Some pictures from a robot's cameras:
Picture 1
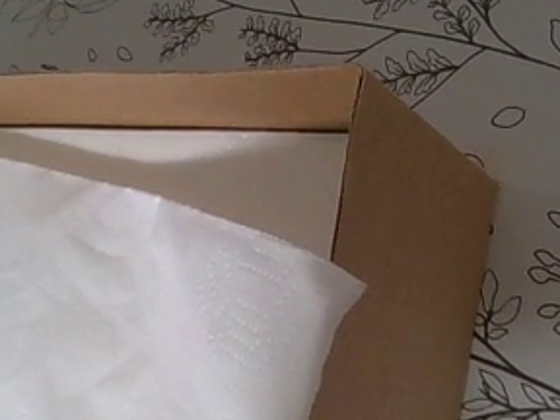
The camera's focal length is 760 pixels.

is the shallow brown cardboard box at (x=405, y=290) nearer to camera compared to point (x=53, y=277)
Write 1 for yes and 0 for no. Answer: 1
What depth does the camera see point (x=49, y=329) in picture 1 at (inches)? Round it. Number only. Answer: 6
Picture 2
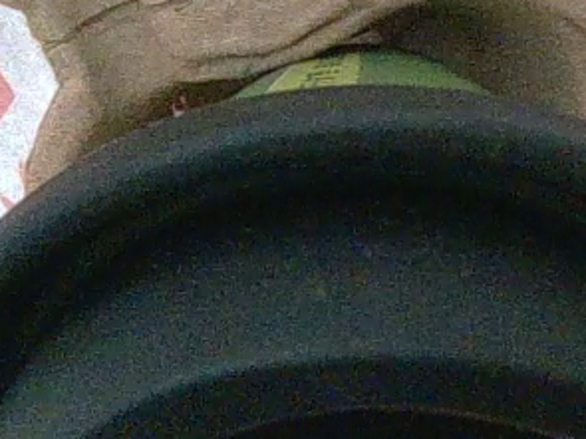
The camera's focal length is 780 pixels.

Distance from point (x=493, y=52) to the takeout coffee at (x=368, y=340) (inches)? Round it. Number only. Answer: 3
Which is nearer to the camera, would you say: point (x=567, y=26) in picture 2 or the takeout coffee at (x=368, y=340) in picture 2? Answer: takeout coffee at (x=368, y=340) in picture 2
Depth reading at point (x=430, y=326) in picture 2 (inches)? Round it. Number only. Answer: 2
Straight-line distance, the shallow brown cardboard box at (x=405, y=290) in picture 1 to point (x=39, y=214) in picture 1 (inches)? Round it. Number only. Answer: 3
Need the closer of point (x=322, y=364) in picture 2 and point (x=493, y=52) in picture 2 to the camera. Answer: point (x=322, y=364) in picture 2
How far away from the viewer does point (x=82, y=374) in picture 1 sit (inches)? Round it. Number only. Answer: 5
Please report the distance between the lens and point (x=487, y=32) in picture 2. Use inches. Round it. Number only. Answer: 5
